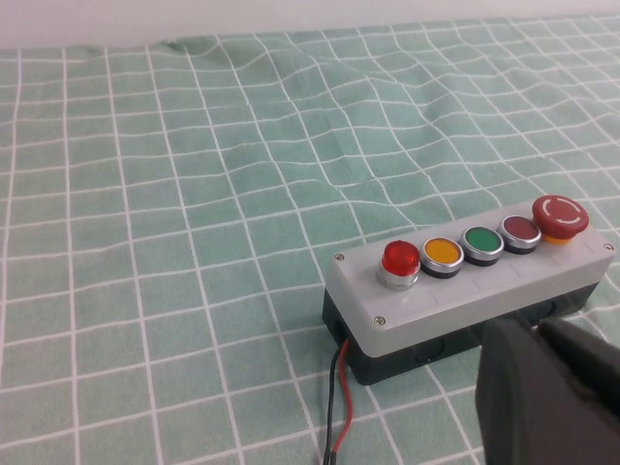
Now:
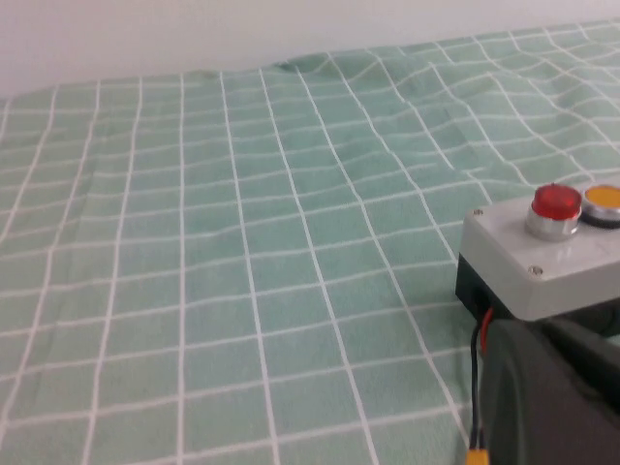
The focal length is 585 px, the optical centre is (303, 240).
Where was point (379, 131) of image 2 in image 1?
[264, 135]
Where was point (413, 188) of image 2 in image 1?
[292, 206]
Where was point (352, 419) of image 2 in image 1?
[228, 447]
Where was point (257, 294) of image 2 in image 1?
[145, 318]
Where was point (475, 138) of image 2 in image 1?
[350, 151]
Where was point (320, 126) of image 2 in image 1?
[208, 125]
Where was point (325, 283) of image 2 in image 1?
[210, 307]
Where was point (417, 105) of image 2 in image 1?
[300, 108]
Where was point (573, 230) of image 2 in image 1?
[414, 279]
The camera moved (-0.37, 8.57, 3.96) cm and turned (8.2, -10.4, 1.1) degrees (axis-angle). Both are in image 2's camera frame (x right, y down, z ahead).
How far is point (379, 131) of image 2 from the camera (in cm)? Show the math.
Match in image 1: (264, 135)
Lens distortion: small
With the camera's turn undone = (264, 135) rotated by (-8.2, 10.4, -1.1) degrees = (369, 220)
Parallax in y = 220 - 131 = 89 px
Pixels from centre = 220 - 240 = -20 px
Depth = (focal length * move down - pixels from centre * move ahead) / parallax = (585 * 8.57 - (-20) * 3.96) / 89 = (5013.45 - (-79.2)) / 89 = 5092.65 / 89 = 57.2 cm
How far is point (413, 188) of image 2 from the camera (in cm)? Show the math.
Match in image 1: (292, 206)
Lens distortion: small
With the camera's turn undone = (292, 206) rotated by (-8.2, 10.4, -1.1) degrees = (399, 289)
Parallax in y = 289 - 188 = 101 px
Pixels from centre = 289 - 240 = 49 px
Depth = (focal length * move down - pixels from centre * move ahead) / parallax = (585 * 8.57 - 49 * 3.96) / 101 = (5013.45 - 194.04) / 101 = 4819.41 / 101 = 47.7 cm
